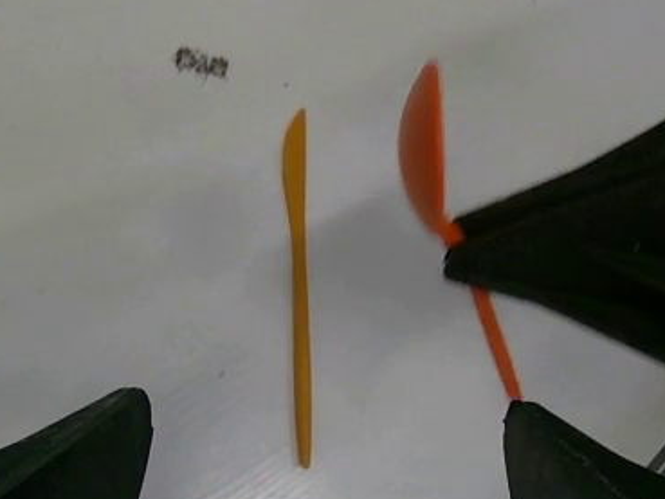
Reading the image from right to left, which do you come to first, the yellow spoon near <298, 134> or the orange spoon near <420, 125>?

The orange spoon.

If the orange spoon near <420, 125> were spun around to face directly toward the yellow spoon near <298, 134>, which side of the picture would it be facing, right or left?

Left.

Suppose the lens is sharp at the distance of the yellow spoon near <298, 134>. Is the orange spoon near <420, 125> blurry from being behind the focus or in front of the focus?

In front of the focus.

